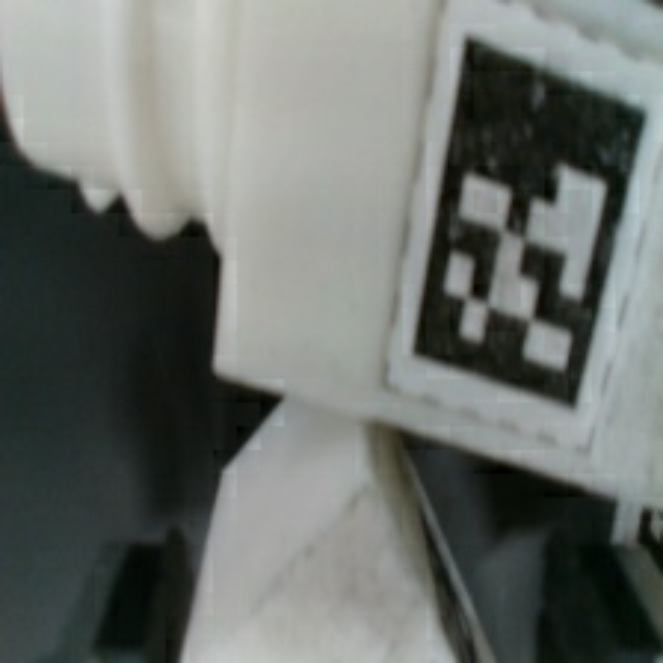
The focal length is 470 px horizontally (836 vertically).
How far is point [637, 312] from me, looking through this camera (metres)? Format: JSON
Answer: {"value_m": 0.052}
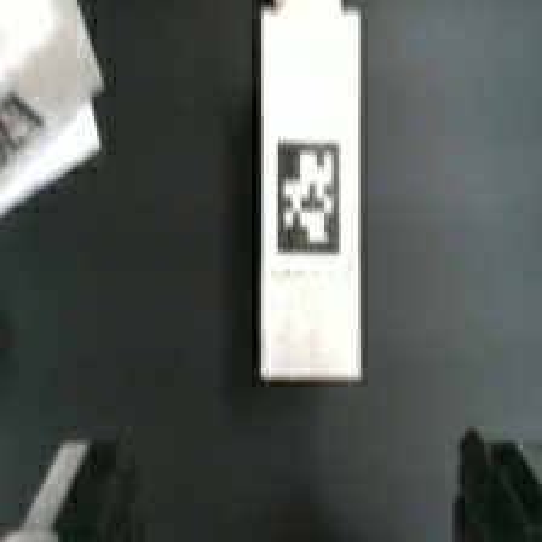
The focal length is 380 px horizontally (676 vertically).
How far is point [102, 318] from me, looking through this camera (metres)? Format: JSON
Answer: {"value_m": 0.146}
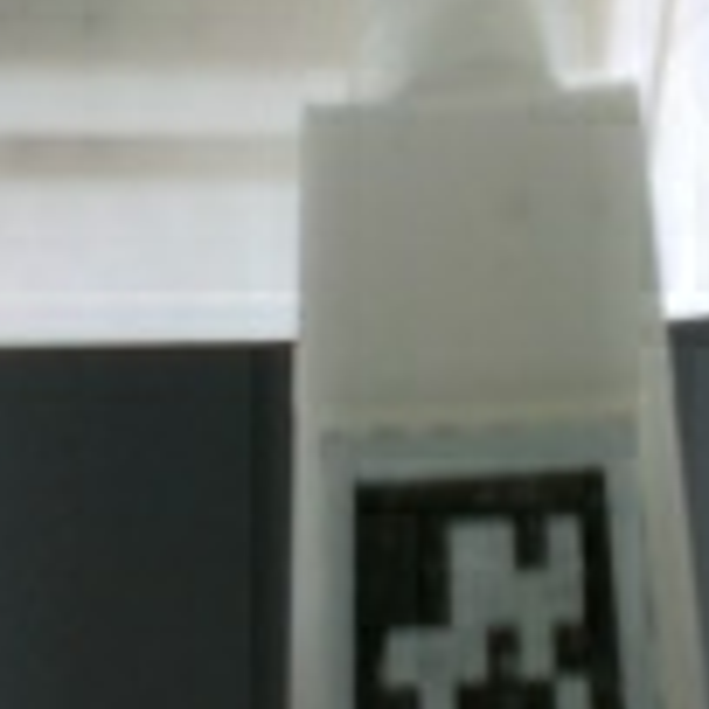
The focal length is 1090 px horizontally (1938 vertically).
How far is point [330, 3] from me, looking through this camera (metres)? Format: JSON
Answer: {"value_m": 0.154}
